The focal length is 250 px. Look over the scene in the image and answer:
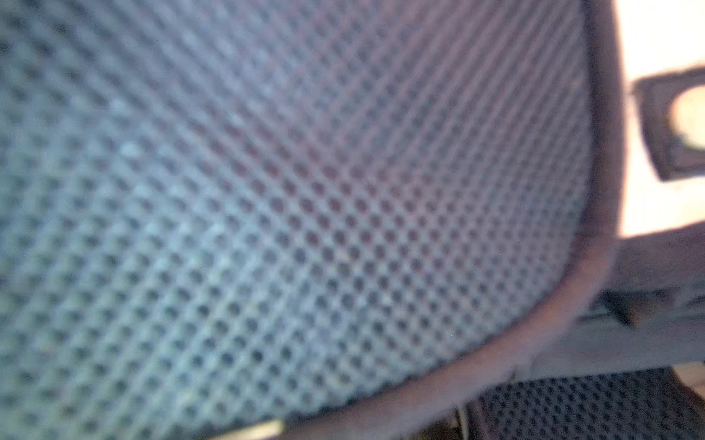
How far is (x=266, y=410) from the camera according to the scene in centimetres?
6.6

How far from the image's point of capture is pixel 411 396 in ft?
0.221

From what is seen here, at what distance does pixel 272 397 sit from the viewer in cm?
6.8

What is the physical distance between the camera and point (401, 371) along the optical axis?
0.070 m

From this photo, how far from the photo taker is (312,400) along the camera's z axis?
7.0 centimetres
